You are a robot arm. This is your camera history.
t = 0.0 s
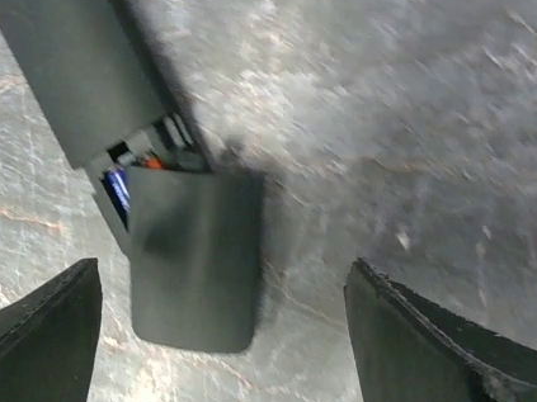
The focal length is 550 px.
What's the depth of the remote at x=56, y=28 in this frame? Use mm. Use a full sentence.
In this image, the depth of the remote at x=56, y=28 is roughly 151 mm.

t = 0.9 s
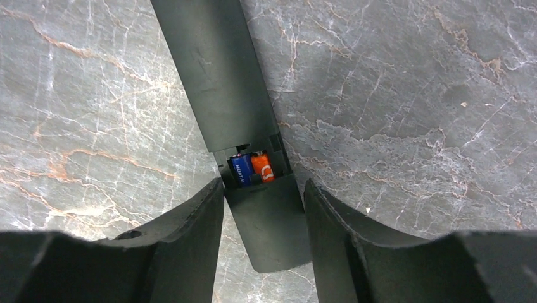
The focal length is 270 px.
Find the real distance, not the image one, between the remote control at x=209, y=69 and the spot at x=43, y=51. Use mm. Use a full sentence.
As the crow flies, the remote control at x=209, y=69 to the spot at x=43, y=51 is 89 mm.

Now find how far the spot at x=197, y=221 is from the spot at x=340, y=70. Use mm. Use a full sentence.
distance from the spot at x=340, y=70 to the spot at x=197, y=221 is roughly 100 mm

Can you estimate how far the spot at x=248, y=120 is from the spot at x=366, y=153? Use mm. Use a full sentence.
In the real scene, the spot at x=366, y=153 and the spot at x=248, y=120 are separated by 68 mm, point to point.

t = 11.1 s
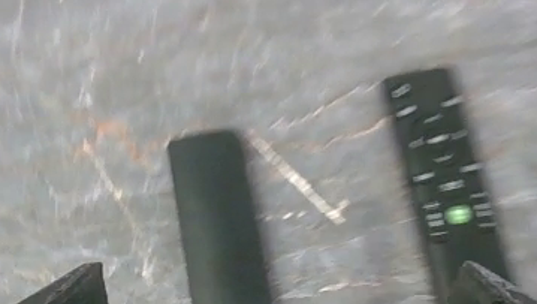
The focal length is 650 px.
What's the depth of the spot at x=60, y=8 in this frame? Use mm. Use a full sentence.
The spot at x=60, y=8 sits 377 mm from the camera.

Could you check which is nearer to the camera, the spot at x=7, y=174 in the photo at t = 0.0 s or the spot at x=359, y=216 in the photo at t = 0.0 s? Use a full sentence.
Looking at the spot at x=7, y=174 in the photo at t = 0.0 s and the spot at x=359, y=216 in the photo at t = 0.0 s, what sits nearer the lens is the spot at x=359, y=216 in the photo at t = 0.0 s.

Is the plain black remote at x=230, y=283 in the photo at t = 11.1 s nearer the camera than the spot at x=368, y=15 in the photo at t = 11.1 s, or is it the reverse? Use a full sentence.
Out of the plain black remote at x=230, y=283 in the photo at t = 11.1 s and the spot at x=368, y=15 in the photo at t = 11.1 s, closest to the camera is the plain black remote at x=230, y=283 in the photo at t = 11.1 s.

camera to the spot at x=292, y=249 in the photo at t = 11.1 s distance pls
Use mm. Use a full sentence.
From where the picture was taken, the spot at x=292, y=249 in the photo at t = 11.1 s is about 325 mm away.

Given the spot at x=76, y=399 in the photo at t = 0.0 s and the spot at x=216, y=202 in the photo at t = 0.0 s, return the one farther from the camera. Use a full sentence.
Of the spot at x=76, y=399 in the photo at t = 0.0 s and the spot at x=216, y=202 in the photo at t = 0.0 s, the one sitting further away is the spot at x=216, y=202 in the photo at t = 0.0 s.

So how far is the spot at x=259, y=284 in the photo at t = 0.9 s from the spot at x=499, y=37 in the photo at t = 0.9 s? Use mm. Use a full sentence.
The distance separating the spot at x=259, y=284 in the photo at t = 0.9 s and the spot at x=499, y=37 in the photo at t = 0.9 s is roughly 190 mm.

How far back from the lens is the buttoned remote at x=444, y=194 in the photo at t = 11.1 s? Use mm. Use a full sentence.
The camera is separated from the buttoned remote at x=444, y=194 in the photo at t = 11.1 s by 317 mm.

